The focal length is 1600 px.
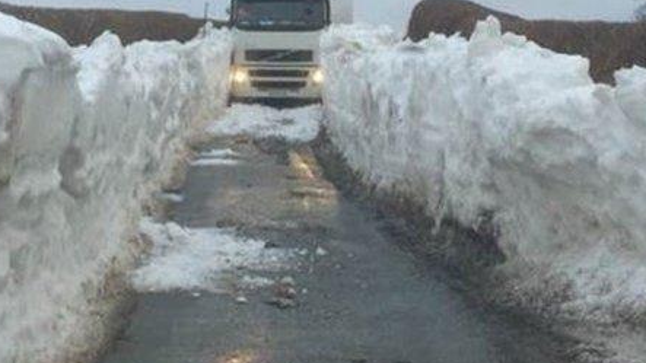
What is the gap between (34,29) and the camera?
1163 centimetres

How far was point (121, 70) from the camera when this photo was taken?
16706 mm

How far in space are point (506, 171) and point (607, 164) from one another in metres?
2.16

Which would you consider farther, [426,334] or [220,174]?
[220,174]

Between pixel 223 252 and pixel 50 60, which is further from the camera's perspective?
pixel 223 252

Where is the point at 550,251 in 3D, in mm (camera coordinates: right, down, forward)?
(1965, 604, 13948)

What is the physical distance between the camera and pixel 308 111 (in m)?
37.6

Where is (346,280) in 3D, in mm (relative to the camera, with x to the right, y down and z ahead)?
(203, 867, 14062)

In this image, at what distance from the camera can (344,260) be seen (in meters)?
15.2

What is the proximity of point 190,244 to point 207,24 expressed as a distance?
3882 cm

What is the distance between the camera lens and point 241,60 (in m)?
39.5

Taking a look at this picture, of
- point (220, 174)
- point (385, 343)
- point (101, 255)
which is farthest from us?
point (220, 174)

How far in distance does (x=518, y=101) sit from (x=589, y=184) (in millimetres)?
1739

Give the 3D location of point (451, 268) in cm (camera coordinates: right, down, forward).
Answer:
(118, 81, 1487)

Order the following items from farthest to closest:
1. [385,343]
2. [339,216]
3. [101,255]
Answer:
[339,216], [101,255], [385,343]

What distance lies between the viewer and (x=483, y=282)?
14147 millimetres

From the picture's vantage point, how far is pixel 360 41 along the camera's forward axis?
34402 millimetres

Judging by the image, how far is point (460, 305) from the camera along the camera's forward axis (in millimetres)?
12911

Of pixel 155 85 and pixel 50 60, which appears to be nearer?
pixel 50 60

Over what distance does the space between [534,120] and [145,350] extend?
4.74 metres

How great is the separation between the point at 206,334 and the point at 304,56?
27859 mm

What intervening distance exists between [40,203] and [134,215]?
4.94 metres

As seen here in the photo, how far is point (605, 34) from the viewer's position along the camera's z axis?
90.8 feet
